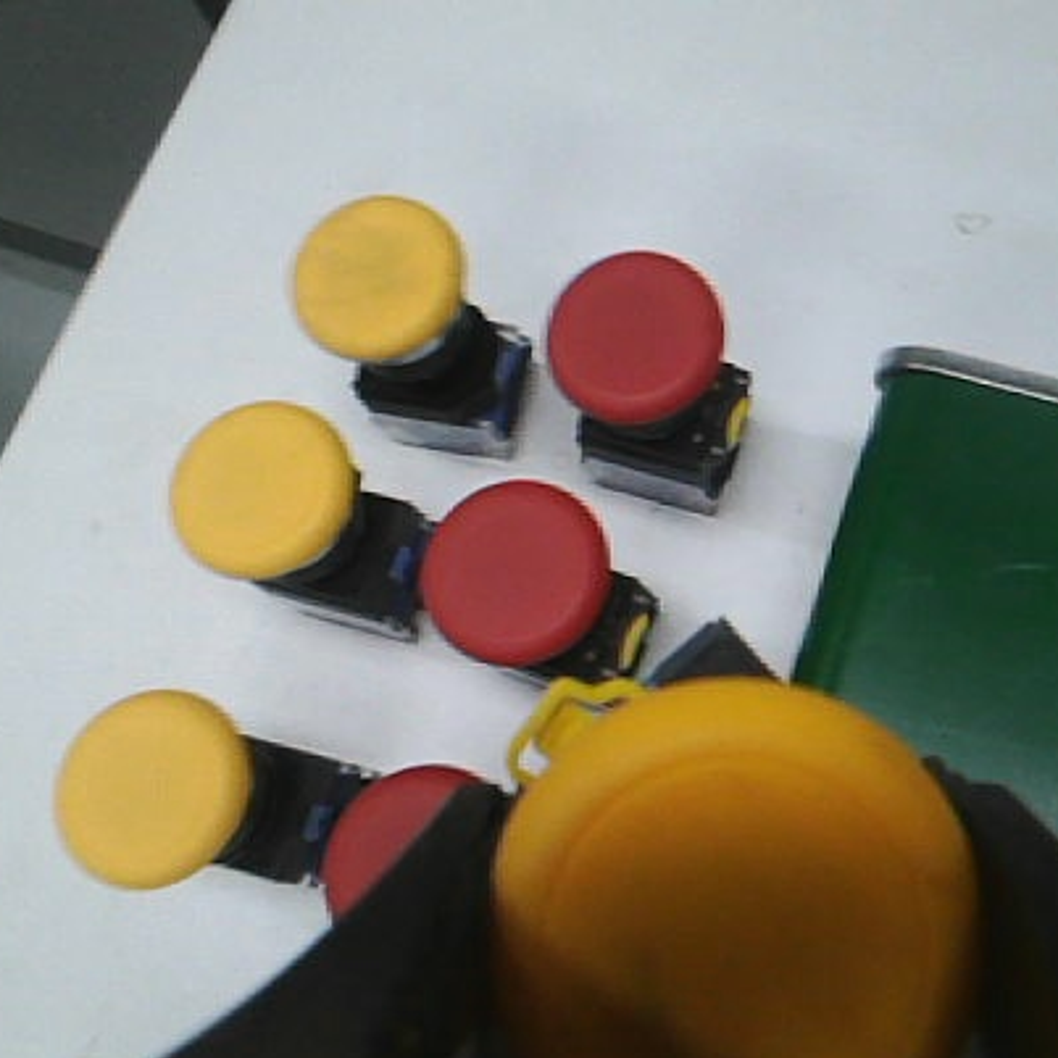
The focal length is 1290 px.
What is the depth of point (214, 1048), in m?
0.074
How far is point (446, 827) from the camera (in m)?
0.110
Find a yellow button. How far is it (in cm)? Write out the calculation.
Position in the image: (732, 932)
Opposite edges: (496, 939), (977, 939)
Size in pixels = 977 - 496 = 481 px
Real size ≈ 3.8 cm
Distance = focal length · real size / size in pixels = 1290 · 3.8 / 481 = 10.2 cm
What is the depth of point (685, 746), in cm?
10.3
